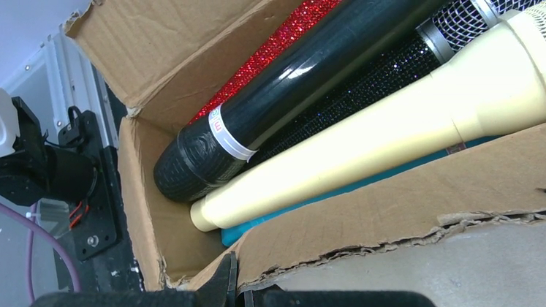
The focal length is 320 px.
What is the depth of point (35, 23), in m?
0.505
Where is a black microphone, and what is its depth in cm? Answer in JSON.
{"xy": [365, 25], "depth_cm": 14.8}
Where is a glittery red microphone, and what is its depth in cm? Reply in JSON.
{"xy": [264, 54], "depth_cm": 20.6}
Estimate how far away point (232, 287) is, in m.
0.093
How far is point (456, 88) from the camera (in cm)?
13.2
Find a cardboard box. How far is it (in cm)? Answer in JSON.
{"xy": [165, 55], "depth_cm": 20.8}
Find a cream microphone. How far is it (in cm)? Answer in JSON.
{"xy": [482, 98], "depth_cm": 12.6}
